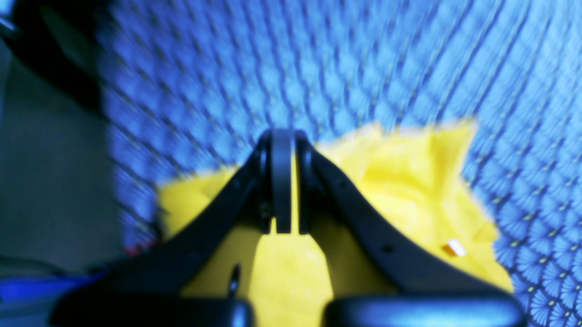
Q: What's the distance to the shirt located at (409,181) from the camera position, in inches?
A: The shirt located at (409,181) sits 9 in from the camera.
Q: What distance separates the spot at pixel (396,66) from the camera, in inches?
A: The estimated depth of the spot at pixel (396,66) from the camera is 10 in.
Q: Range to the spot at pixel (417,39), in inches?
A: From the lens, the spot at pixel (417,39) is about 10 in away.
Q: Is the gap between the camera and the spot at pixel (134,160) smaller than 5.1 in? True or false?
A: False.
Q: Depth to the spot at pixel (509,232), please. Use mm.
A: In this image, the depth of the spot at pixel (509,232) is roughly 214 mm.
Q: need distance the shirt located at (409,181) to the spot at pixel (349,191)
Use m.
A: The estimated distance from the spot at pixel (349,191) to the shirt located at (409,181) is 0.17 m.
